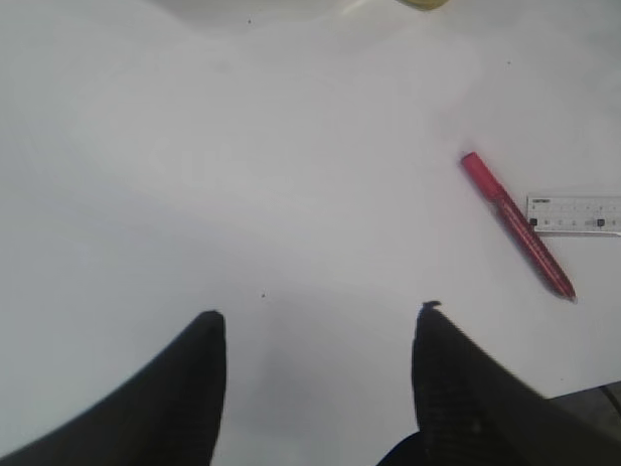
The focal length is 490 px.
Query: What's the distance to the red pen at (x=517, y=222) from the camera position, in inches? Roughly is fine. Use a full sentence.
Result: The red pen at (x=517, y=222) sits 13 in from the camera.
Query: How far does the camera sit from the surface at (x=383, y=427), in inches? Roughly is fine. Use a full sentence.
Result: In camera coordinates, the surface at (x=383, y=427) has a depth of 13 in.
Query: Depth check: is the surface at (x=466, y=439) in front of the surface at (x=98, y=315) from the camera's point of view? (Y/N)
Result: Y.
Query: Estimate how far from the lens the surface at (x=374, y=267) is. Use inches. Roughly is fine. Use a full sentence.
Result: From the viewpoint of this photo, the surface at (x=374, y=267) is 13 in away.
